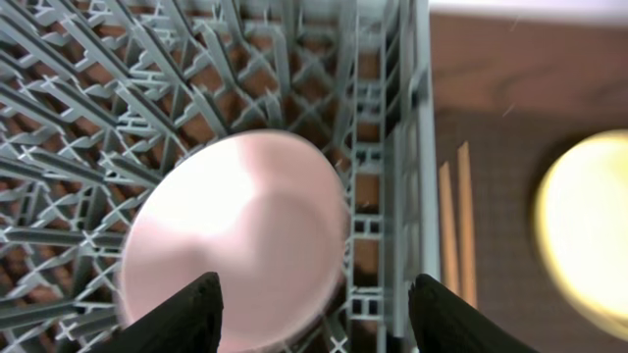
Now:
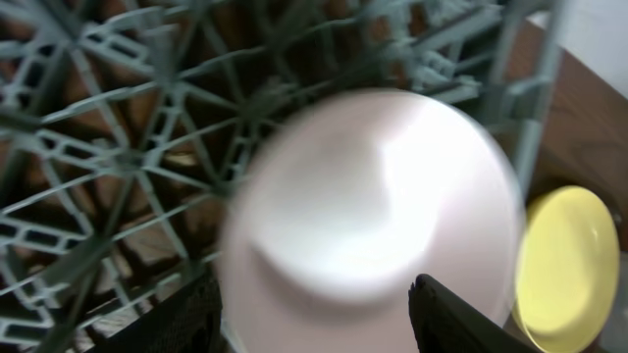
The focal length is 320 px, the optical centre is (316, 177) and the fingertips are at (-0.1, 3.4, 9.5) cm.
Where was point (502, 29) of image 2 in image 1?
[399, 41]
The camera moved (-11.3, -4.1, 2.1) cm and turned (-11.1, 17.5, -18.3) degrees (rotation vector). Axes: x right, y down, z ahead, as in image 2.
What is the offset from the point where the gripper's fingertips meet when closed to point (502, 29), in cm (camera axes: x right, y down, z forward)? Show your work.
In image 1: (399, 41)
Lens distortion: small
With the camera's turn undone = (399, 41) rotated by (11.1, -17.5, 18.3) degrees = (354, -9)
Parallax in x = 354 - 502 = -148 px
Pixels from centre = 354 - 316 = 38 px
Depth = (focal length * move right - pixels from centre * move ahead) / parallax = (320 * (-11.3) - 38 * 2.1) / (-148) = (-3616 - 79.8) / (-148) = -3695.8 / (-148) = 25.0 cm
Right of the camera ≈ 14.8 cm
Down from the camera ≈ -11.7 cm
Offset = (right, down, depth) - fingertips = (14.8, -11.7, 25.0) - (-0.1, 3.4, 9.5) = (14.9, -15.1, 15.5) cm
Between the fingers? no
